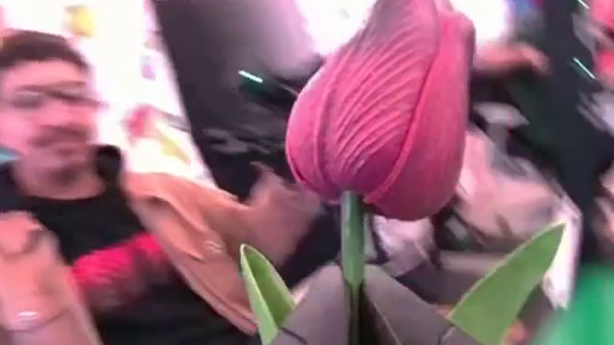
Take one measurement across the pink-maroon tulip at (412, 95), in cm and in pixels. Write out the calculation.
True size ≈ 3.1 cm
Endpoints: (321, 70), (467, 110)
Size in the image = √((467 - 321)² + (110 - 70)²) = 151 px
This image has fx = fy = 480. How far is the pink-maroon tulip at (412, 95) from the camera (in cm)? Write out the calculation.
Distance from the camera = focal length × true size / size in the image = 480 × 3.1 / 151 = 9.9 cm
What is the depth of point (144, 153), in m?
1.99
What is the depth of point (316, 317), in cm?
7.7
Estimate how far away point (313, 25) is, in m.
2.75
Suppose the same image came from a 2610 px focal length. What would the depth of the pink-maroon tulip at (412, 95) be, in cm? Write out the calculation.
Distance from the camera = focal length × true size / size in the image = 2610 × 3.1 / 151 = 53.6 cm
